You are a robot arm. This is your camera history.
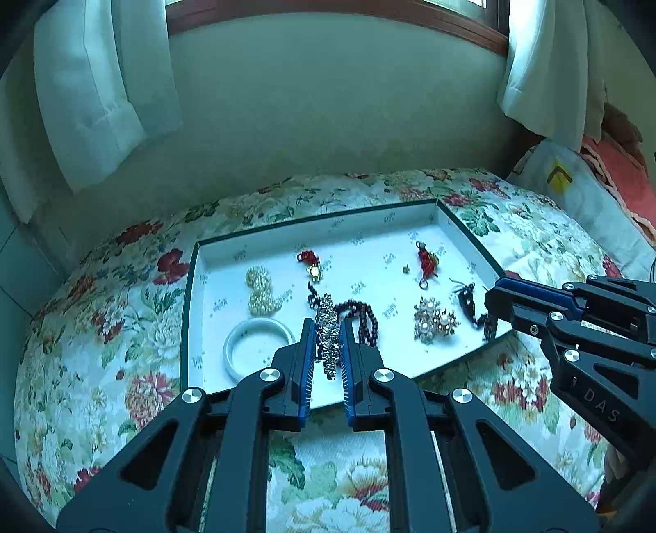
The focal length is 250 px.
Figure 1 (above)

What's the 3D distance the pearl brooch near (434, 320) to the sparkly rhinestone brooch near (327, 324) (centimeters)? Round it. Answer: 14 cm
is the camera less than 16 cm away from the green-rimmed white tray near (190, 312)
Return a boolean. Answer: False
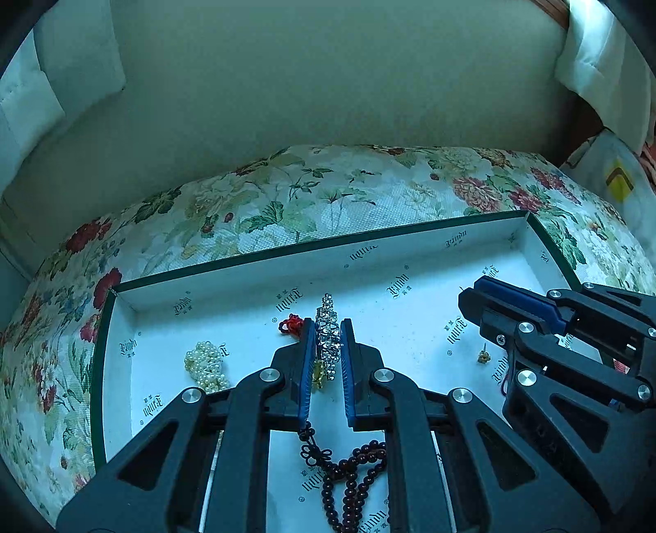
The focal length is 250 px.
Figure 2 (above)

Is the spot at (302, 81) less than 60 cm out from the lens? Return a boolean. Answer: True
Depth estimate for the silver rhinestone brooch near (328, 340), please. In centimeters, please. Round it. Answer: 12 cm
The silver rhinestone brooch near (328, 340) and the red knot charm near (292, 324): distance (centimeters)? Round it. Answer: 3 cm
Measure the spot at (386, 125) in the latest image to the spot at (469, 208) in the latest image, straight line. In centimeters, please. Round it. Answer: 20 cm
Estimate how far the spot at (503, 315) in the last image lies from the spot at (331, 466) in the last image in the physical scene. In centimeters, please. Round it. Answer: 11 cm
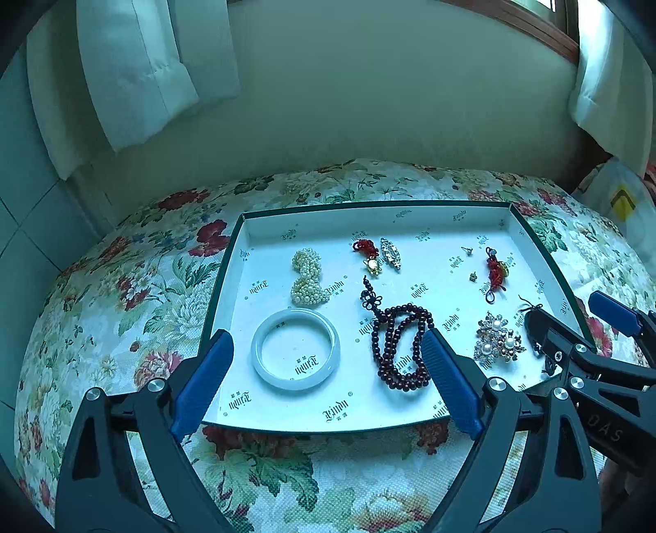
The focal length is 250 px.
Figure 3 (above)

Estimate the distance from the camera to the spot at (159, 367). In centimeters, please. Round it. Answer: 18 cm
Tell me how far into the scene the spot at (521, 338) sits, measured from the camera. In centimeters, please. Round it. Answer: 17 cm
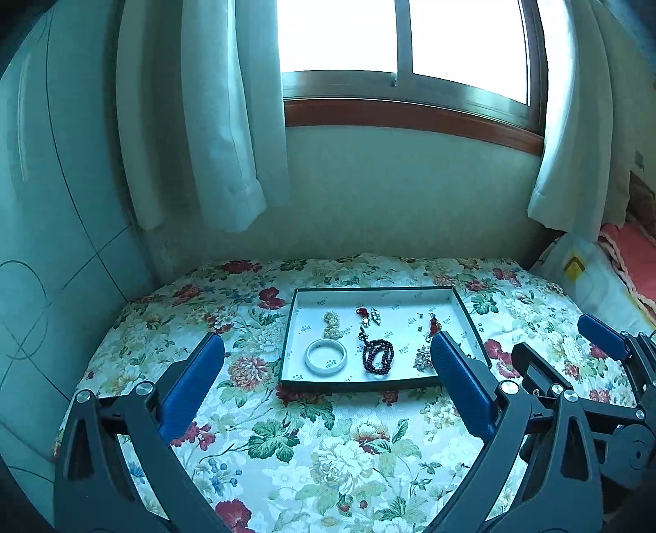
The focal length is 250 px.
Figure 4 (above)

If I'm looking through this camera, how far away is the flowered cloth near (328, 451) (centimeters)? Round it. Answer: 26 cm
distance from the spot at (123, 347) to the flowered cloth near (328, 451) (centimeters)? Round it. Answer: 45 cm
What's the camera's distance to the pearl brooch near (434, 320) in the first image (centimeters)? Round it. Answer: 22 cm
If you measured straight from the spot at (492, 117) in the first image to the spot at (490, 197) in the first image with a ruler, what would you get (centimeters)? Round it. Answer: 33 cm
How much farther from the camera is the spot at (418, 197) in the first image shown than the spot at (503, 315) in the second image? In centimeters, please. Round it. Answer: 33 cm
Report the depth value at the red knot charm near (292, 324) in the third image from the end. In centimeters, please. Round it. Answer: 14 cm
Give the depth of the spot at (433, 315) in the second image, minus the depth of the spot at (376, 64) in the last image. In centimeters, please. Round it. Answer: -43 cm
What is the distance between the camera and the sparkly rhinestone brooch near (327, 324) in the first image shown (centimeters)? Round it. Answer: 12 cm
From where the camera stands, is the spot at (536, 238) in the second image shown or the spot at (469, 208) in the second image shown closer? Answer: The spot at (536, 238) in the second image shown
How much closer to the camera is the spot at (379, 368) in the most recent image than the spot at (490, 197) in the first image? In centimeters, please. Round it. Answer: 6 cm
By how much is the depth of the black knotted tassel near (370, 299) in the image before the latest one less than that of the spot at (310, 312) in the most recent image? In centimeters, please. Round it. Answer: 29 cm
